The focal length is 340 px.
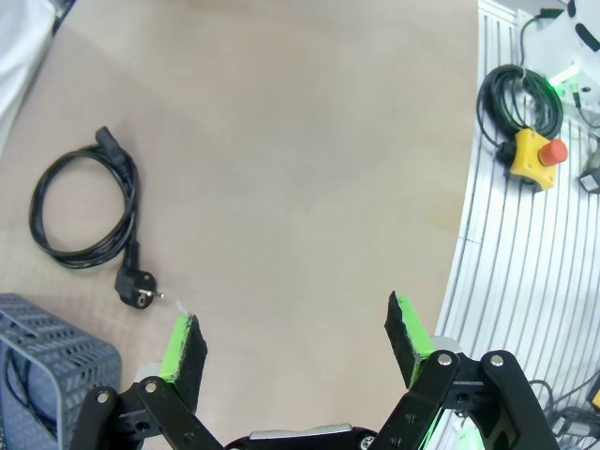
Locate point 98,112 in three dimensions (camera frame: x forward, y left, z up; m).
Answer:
(0.342, 0.242, 0.140)

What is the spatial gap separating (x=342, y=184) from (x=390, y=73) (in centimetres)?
14.5

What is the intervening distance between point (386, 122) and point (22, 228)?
0.457 m

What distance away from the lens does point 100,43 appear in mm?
353

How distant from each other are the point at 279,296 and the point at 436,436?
375 mm

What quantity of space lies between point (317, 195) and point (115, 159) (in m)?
0.213

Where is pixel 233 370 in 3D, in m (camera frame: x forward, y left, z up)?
(0.315, 0.066, -0.140)

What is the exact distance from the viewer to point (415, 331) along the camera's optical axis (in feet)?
0.364

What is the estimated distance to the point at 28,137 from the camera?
340 millimetres

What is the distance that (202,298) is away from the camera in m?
0.322

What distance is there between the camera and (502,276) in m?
0.470

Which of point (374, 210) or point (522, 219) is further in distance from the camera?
point (522, 219)

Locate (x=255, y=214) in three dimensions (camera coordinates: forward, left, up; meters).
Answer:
(0.330, 0.044, 0.015)

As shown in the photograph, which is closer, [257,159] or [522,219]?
[257,159]

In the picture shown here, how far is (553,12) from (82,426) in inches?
33.78

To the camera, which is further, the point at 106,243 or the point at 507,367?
the point at 106,243

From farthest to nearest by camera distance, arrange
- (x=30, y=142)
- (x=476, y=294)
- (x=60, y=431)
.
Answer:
(x=476, y=294), (x=30, y=142), (x=60, y=431)

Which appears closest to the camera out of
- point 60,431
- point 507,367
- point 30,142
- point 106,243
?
point 507,367

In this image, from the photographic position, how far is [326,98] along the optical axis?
34.3cm

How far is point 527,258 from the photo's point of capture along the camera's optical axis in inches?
18.59

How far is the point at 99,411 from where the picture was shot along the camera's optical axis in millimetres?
76

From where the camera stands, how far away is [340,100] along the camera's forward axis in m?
0.343

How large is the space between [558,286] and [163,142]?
2.097ft
